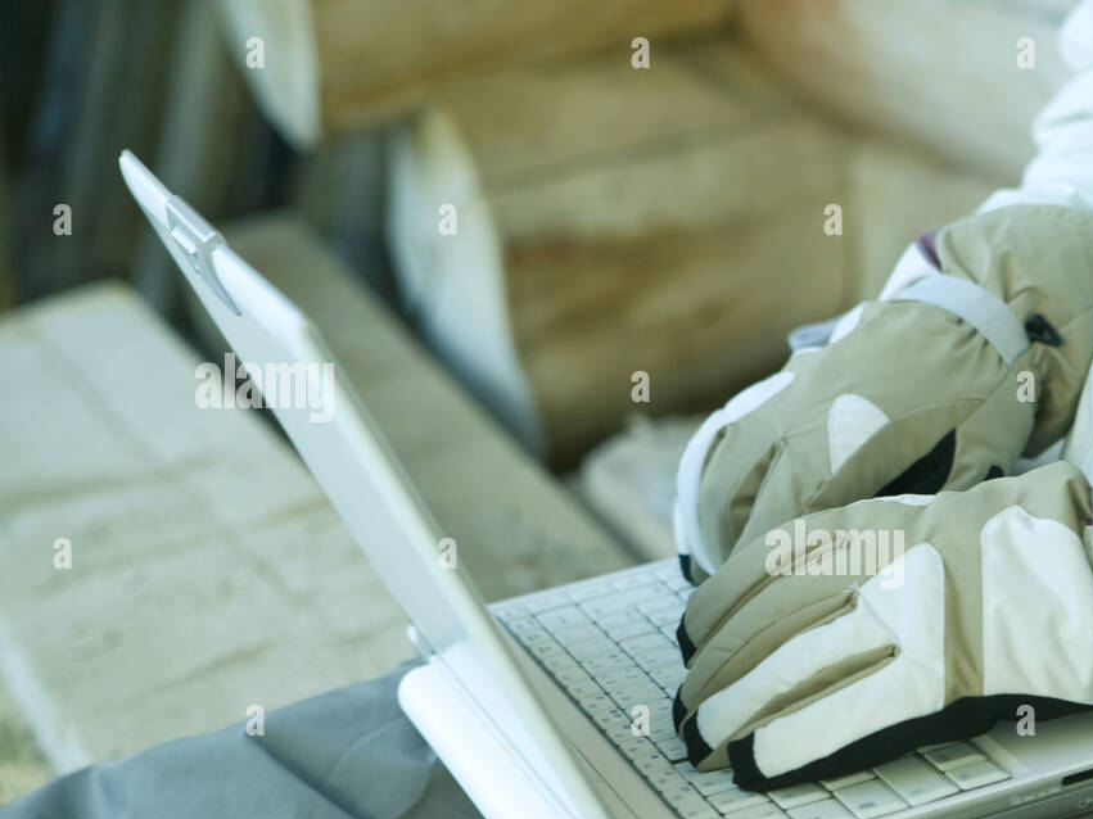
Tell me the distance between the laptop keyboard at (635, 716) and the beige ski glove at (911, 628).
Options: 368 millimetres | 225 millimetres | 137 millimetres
137 millimetres
